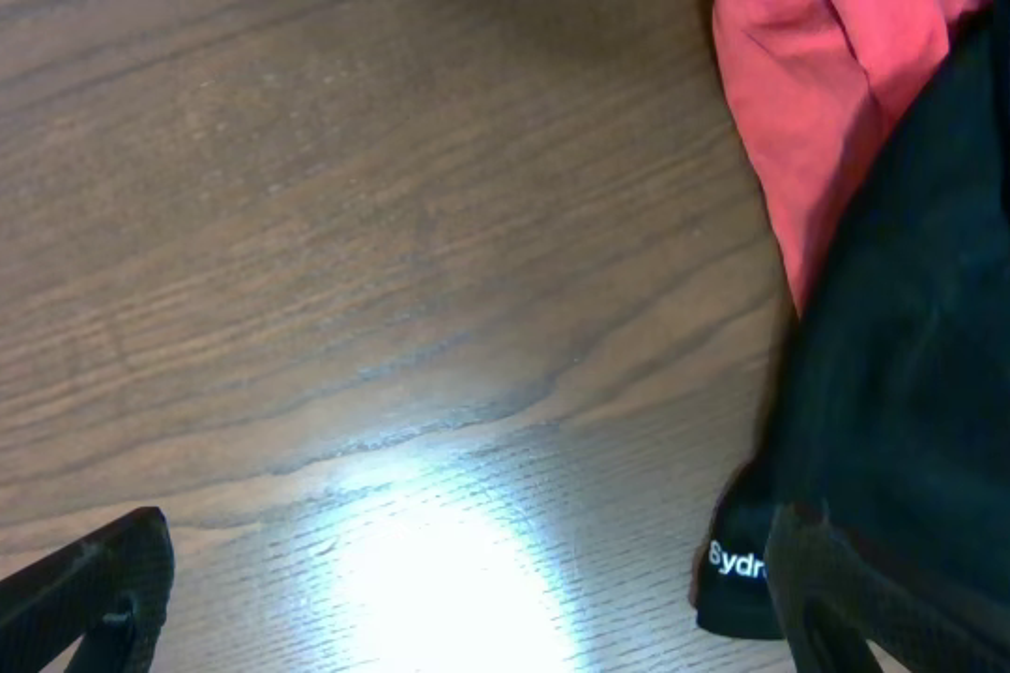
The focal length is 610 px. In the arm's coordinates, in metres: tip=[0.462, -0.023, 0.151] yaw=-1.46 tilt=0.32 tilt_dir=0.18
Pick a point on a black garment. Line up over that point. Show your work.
Black garment: at (919, 356)
Spot straight below the gripper: (475, 377)
Gap right in the picture ≈ 0.168 m
Gap up in the picture ≈ 0.014 m
Picture right, in the arm's axes = (cos(yaw), sin(yaw)) = (cos(-1.46), sin(-1.46)) = (0.111, -0.994)
Picture up, in the arm's axes = (-sin(yaw), cos(yaw)) = (0.994, 0.111)
Move = gap right · picture right + gap up · picture up = 0.168 · (0.111, -0.994) + 0.014 · (0.994, 0.111) = (0.033, -0.165) m
Goal = tip + move = (0.462, -0.023) + (0.033, -0.165) = (0.495, -0.188) m
Distance to move = √(0.033² + (-0.165)²) = 0.168 m
Lined up to begin with (within 0.02 m)? 0.168 ≥ 0.02, so no
